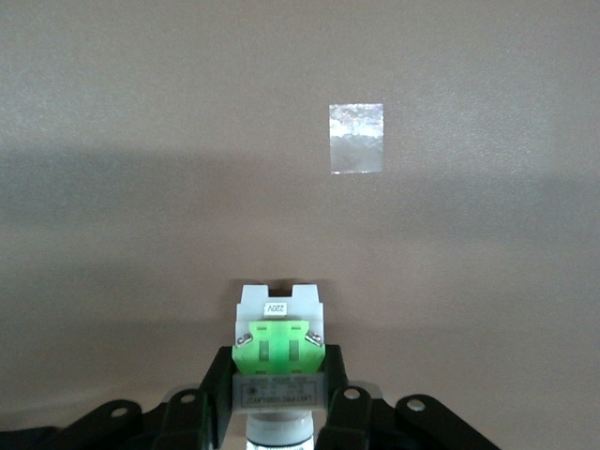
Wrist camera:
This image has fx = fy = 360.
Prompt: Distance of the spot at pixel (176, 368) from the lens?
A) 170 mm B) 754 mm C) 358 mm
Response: A) 170 mm

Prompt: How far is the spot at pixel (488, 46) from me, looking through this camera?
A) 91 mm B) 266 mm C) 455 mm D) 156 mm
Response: D) 156 mm

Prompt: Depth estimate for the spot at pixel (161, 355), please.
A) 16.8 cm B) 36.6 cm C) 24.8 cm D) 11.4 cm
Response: A) 16.8 cm

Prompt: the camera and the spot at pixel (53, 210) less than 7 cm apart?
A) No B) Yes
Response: A) No

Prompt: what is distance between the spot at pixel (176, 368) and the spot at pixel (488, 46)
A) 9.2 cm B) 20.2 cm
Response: B) 20.2 cm

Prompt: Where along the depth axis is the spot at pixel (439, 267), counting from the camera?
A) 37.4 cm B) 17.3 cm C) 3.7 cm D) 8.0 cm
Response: B) 17.3 cm

